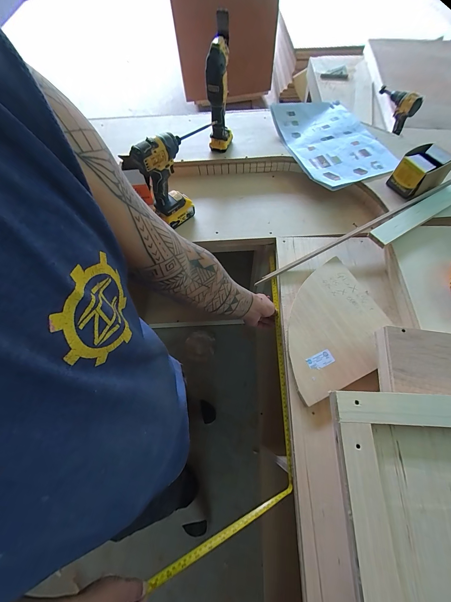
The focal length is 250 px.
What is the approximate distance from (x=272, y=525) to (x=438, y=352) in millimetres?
938

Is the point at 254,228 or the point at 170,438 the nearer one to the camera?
the point at 170,438

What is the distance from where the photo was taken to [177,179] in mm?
907

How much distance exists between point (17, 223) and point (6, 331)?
0.203 feet

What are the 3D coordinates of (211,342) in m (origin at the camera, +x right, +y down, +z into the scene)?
(-0.078, 0.233, 1.387)

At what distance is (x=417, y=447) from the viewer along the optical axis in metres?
0.409

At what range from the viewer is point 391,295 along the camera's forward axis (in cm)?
65.3

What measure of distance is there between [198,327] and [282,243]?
805mm

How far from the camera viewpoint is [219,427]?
118.3 centimetres

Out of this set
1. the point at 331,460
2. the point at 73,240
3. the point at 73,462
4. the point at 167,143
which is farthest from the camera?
the point at 167,143

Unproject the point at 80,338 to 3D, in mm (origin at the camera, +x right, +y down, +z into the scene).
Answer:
(-111, 29, 190)

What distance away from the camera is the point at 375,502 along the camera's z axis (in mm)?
374

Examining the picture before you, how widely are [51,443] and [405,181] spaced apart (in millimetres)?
974

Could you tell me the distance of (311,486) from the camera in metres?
0.491

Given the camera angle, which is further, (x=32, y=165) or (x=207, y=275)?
(x=207, y=275)

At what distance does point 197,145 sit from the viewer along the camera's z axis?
2.921ft

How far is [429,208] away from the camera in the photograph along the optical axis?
0.709 m

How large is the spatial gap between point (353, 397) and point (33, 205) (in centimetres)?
49.4

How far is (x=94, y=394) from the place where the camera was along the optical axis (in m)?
0.207

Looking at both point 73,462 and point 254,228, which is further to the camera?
point 254,228

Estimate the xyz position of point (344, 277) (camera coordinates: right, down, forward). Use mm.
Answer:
(323, -63, 672)

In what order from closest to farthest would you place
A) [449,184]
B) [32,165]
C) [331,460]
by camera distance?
1. [32,165]
2. [331,460]
3. [449,184]

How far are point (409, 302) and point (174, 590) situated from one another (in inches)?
52.92
